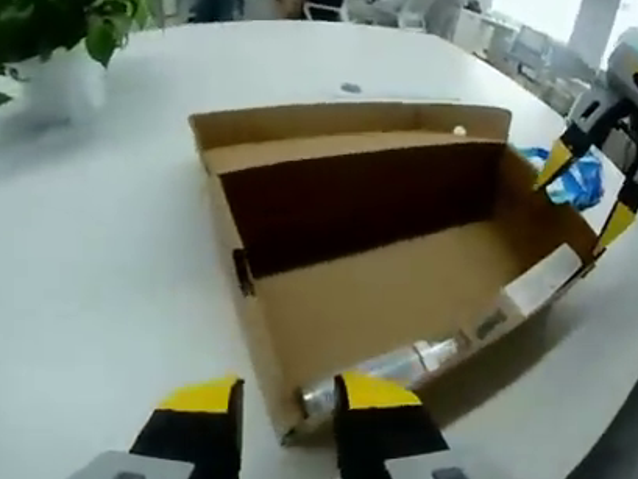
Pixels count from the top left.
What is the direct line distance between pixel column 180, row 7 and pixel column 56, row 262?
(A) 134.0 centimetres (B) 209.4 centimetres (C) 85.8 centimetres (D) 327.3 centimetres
D

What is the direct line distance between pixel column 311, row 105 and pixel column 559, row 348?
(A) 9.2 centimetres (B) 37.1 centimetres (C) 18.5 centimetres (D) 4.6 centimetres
B

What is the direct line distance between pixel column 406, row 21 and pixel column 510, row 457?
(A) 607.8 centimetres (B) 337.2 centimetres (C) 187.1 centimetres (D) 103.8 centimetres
B

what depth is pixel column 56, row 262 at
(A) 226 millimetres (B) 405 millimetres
A

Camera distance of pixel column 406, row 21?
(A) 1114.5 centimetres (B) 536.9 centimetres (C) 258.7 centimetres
C

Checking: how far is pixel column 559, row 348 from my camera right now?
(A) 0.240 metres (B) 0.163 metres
A

